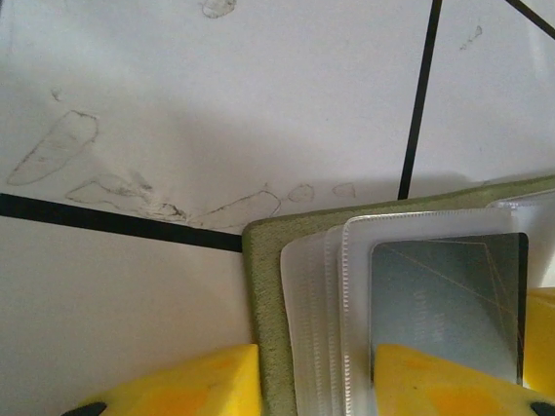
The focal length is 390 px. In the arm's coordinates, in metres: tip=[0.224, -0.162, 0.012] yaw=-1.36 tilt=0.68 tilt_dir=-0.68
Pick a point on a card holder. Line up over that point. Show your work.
Card holder: pixel (261, 297)
Going straight down, the gripper lands at: (316, 361)
Offset right in the image ≈ -0.012 m
Offset up in the image ≈ 0.017 m
Image right, in the arm's axes = (cos(yaw), sin(yaw)) = (cos(-1.36), sin(-1.36)) = (0.209, -0.978)
Image up, in the arm's axes = (-sin(yaw), cos(yaw)) = (0.978, 0.209)
Move = offset right × image right + offset up × image up = -0.012 × (0.209, -0.978) + 0.017 × (0.978, 0.209) = (0.014, 0.015) m
New position = tip + move = (0.224, -0.162) + (0.014, 0.015) = (0.238, -0.147) m
Distance to move = √(0.014² + 0.015²) = 0.021 m
Lined up before moving (within 0.02 m)? 0.021 ≥ 0.02, so no
